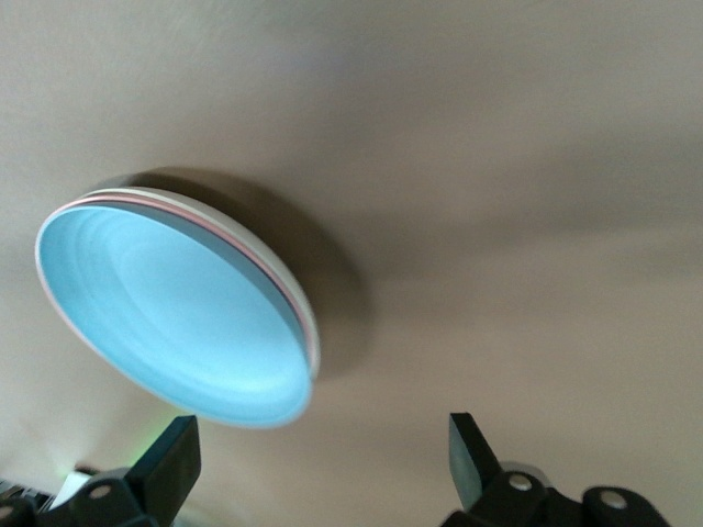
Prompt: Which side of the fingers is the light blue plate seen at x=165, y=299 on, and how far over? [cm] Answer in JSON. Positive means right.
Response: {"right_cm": -12.6}

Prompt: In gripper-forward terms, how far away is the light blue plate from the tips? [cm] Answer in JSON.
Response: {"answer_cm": 15.1}

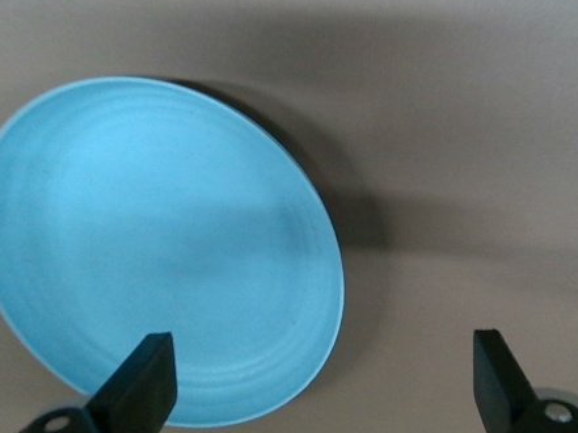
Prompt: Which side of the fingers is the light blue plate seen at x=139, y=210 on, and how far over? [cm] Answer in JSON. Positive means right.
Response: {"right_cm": -10.9}

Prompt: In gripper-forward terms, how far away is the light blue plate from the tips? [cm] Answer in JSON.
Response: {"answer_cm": 11.7}

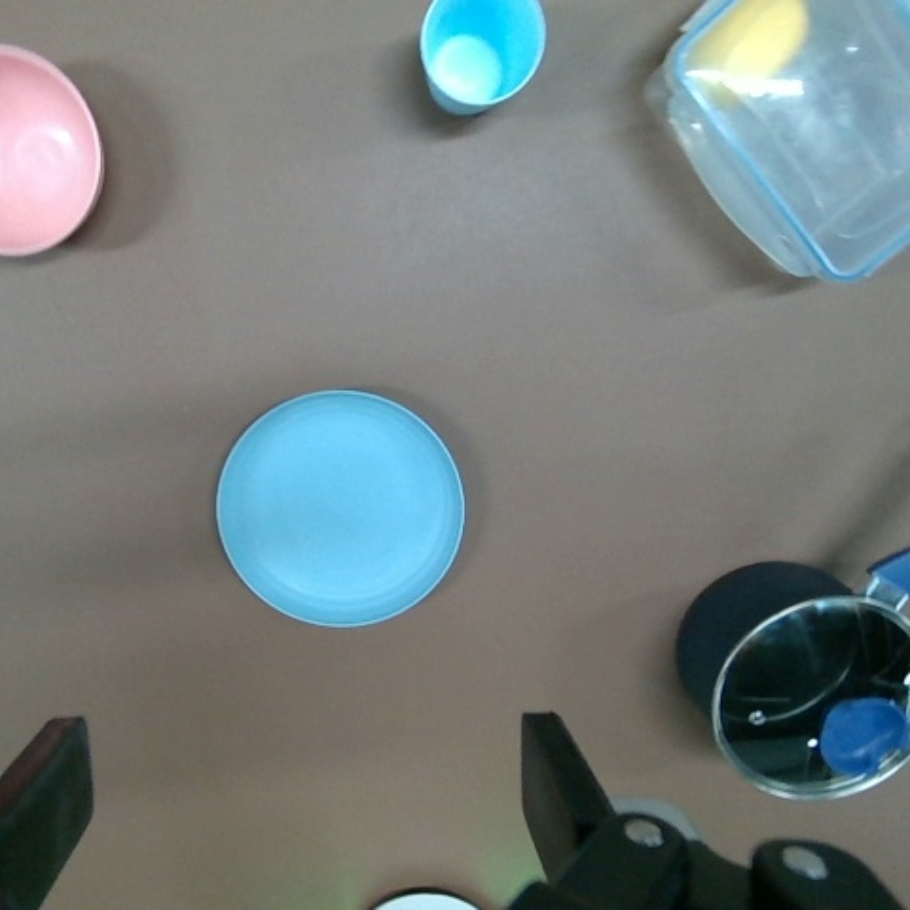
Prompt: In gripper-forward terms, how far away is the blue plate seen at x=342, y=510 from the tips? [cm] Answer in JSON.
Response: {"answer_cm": 44.8}

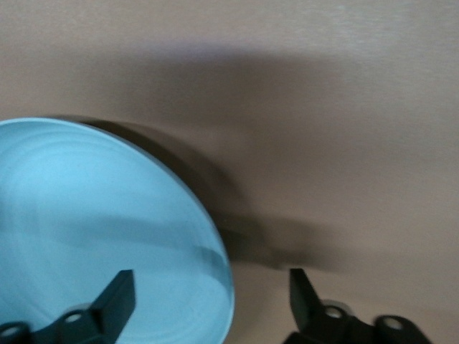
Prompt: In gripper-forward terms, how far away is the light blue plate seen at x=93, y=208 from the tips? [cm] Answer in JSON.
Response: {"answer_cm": 2.6}

